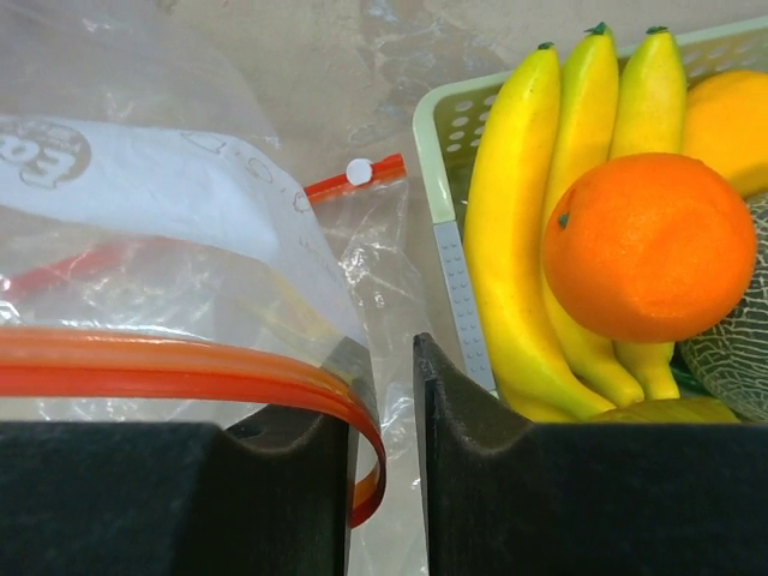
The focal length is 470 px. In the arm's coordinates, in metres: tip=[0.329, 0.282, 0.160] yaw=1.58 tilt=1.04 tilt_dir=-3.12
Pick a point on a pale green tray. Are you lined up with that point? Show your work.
Pale green tray: pixel (449, 119)
Where the gripper would land if lowered straight down: (395, 354)
Error right in the image ≈ 0.029 m
Error up in the image ≈ 0.116 m
Image right, in the arm's axes = (cos(yaw), sin(yaw)) = (cos(1.58), sin(1.58)) = (-0.009, 1.000)
Image up, in the arm's axes = (-sin(yaw), cos(yaw)) = (-1.000, -0.009)
Move = error right · image right + error up · image up = 0.029 · (-0.009, 1.000) + 0.116 · (-1.000, -0.009) = (-0.116, 0.028) m
Target = tip + move = (0.329, 0.282) + (-0.116, 0.028) = (0.213, 0.310) m
Length of the move = √((-0.116)² + 0.028²) = 0.119 m
Lined up (within 0.02 m)? 0.119 ≥ 0.02, so no
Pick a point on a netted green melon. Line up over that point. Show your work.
Netted green melon: pixel (726, 357)
Where the gripper would land if lowered straight down: (395, 354)
Error right in the image ≈ 0.146 m
Error up in the image ≈ -0.004 m
Image right, in the arm's axes = (cos(yaw), sin(yaw)) = (cos(1.58), sin(1.58)) = (-0.009, 1.000)
Image up, in the arm's axes = (-sin(yaw), cos(yaw)) = (-1.000, -0.009)
Move = error right · image right + error up · image up = 0.146 · (-0.009, 1.000) + (-0.004) · (-1.000, -0.009) = (0.003, 0.146) m
Target = tip + move = (0.329, 0.282) + (0.003, 0.146) = (0.332, 0.428) m
Length of the move = √(0.003² + 0.146²) = 0.146 m
Lined up before the move (within 0.02 m)? 0.146 ≥ 0.02, so no
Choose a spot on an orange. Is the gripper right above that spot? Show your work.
Orange: pixel (649, 251)
Where the gripper would land if lowered straight down: (395, 354)
Error right in the image ≈ 0.092 m
Error up in the image ≈ 0.033 m
Image right, in the arm's axes = (cos(yaw), sin(yaw)) = (cos(1.58), sin(1.58)) = (-0.009, 1.000)
Image up, in the arm's axes = (-sin(yaw), cos(yaw)) = (-1.000, -0.009)
Move = error right · image right + error up · image up = 0.092 · (-0.009, 1.000) + 0.033 · (-1.000, -0.009) = (-0.034, 0.092) m
Target = tip + move = (0.329, 0.282) + (-0.034, 0.092) = (0.295, 0.374) m
Length of the move = √((-0.034)² + 0.092²) = 0.098 m
Lined up (within 0.02 m)? 0.098 ≥ 0.02, so no
